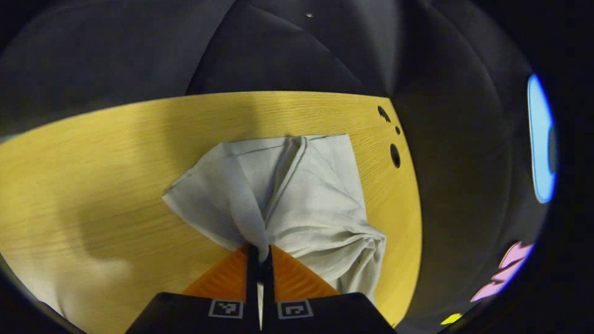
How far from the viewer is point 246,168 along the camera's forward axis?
154mm

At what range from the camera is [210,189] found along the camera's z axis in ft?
0.418

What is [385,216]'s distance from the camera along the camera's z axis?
0.306 m

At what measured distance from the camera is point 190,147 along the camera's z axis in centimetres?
12.8

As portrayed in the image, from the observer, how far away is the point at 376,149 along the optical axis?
0.329 metres

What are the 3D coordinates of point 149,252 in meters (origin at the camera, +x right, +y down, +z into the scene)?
(-0.092, 0.066, 0.088)

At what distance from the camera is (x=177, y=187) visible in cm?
11.3

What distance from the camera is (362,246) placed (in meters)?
0.186

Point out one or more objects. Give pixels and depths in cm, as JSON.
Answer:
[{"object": "wooden table", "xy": [102, 184], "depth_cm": 7.7}]

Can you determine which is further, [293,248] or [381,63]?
[381,63]

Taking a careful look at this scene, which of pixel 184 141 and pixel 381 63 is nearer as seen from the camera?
pixel 184 141

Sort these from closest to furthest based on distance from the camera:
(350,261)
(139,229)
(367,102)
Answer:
(139,229) → (350,261) → (367,102)

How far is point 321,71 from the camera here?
1.500 feet

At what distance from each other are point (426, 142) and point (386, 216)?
25.5cm

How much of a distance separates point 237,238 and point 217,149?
7.7cm

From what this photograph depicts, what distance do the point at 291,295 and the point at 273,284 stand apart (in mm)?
14

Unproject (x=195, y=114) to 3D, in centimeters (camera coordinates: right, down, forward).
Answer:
(-7.9, -4.8, 13.5)

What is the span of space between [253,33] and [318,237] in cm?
46.2
